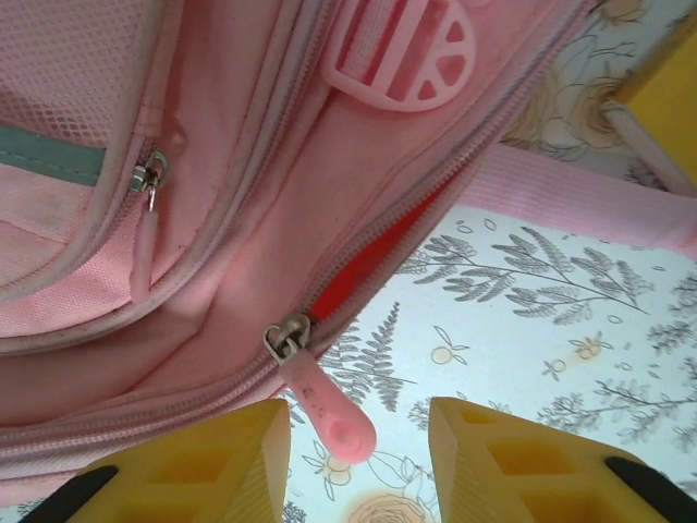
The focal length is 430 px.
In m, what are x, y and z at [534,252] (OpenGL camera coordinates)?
(0.074, 0.004, -0.172)

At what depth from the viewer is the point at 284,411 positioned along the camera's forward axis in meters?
0.092

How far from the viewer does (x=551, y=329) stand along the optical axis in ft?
0.589

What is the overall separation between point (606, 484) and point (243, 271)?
0.358 ft

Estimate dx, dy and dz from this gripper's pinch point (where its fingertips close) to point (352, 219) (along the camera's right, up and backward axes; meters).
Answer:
(-0.002, 0.045, -0.018)

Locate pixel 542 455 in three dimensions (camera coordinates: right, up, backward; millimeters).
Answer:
(32, -32, -70)

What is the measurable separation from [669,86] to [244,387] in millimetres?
174

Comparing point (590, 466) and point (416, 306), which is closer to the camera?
point (590, 466)

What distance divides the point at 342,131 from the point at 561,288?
0.115m

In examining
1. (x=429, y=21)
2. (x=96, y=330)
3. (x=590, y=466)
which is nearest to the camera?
(x=590, y=466)

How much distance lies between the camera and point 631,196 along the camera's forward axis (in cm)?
16.8

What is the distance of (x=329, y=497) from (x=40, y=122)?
0.180 meters

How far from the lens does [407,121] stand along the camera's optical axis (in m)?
0.113

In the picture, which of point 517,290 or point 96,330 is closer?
point 96,330

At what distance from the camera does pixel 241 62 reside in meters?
0.111

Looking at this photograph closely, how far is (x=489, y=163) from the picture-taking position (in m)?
0.162

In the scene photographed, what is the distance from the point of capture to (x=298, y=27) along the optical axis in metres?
0.106

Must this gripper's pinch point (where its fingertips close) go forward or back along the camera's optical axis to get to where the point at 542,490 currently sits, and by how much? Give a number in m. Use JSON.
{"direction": "back", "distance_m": 0.035}

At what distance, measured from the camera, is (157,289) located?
0.133m

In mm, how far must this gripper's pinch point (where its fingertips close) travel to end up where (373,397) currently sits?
92

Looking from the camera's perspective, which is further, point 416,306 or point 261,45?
point 416,306

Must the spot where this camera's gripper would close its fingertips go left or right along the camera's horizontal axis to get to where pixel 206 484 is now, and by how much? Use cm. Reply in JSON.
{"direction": "left", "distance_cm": 2.3}

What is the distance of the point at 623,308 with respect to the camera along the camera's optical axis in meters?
0.179

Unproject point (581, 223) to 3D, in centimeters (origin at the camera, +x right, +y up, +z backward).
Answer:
(9.2, 1.5, -17.0)

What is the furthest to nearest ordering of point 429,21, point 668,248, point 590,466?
1. point 668,248
2. point 429,21
3. point 590,466

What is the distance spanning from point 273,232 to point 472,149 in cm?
6.3
